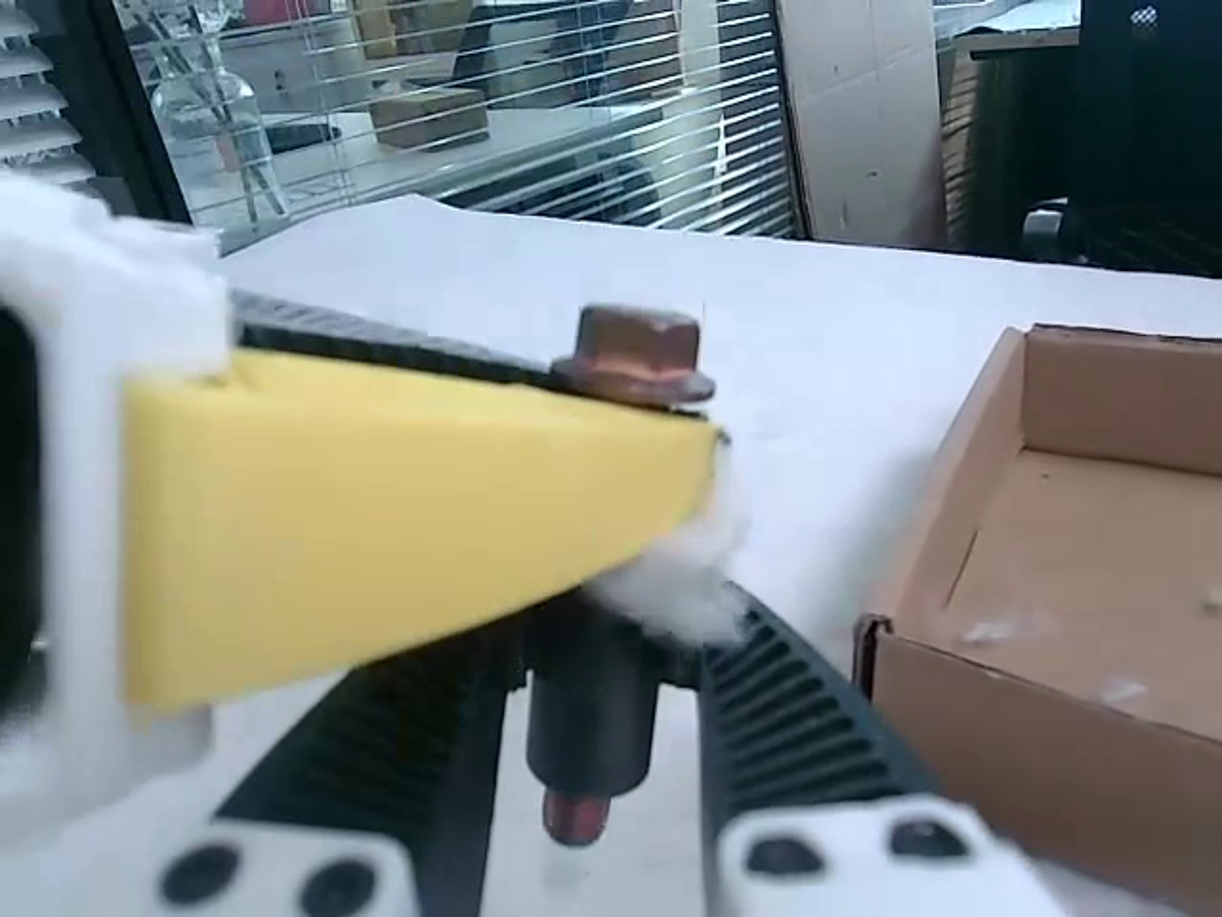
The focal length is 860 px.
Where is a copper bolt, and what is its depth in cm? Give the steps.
Location: (634, 358)
Endpoints: (630, 401), (641, 310)
Span in pixels = sqrt((641 - 630)**2 + (401 - 310)**2) = 92 px
Actual span ~ 1.2 cm
Depth = focal length * actual span / span in pixels = 860 * 1.2 / 92 = 11.2 cm
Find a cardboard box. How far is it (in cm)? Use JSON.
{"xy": [1041, 625], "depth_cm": 20.9}
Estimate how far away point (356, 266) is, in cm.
52.2
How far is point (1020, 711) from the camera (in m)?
0.15
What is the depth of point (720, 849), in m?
0.08
